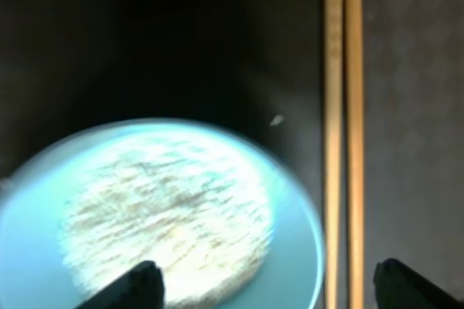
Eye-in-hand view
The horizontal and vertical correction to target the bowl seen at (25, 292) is 0.09 m left and 0.03 m down.
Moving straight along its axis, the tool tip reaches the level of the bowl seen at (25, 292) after 0.02 m.
